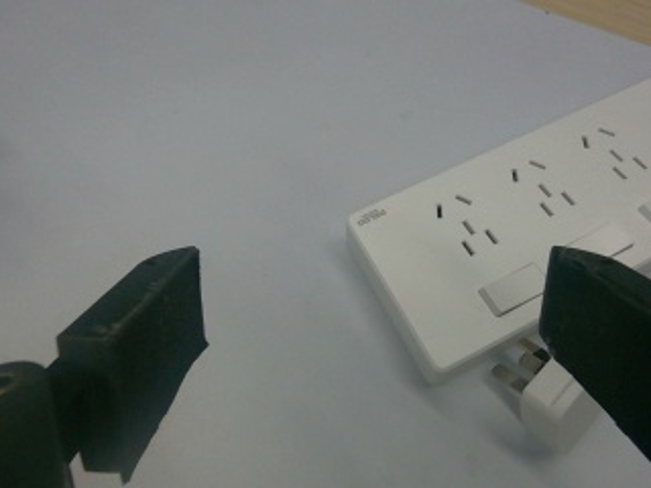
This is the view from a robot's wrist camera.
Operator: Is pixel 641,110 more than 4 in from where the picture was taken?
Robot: yes
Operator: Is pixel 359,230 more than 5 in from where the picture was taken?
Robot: yes
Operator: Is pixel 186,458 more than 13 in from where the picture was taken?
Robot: no
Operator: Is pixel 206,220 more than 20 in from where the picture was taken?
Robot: no
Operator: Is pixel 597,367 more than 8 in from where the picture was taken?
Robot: no
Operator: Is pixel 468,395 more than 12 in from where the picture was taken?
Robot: no
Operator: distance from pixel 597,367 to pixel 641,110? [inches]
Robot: 8.3
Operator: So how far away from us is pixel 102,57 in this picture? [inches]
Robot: 13.3
